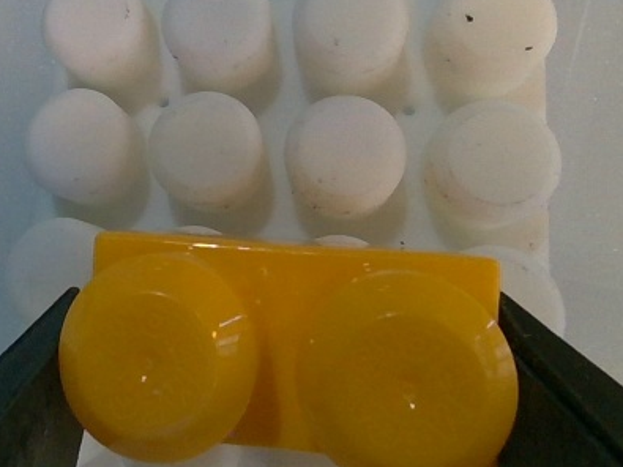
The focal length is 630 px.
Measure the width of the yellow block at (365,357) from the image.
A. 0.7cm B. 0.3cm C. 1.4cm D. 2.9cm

D.

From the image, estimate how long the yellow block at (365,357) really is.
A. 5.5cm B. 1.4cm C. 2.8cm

A.

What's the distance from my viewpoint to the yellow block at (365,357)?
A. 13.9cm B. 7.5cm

B.

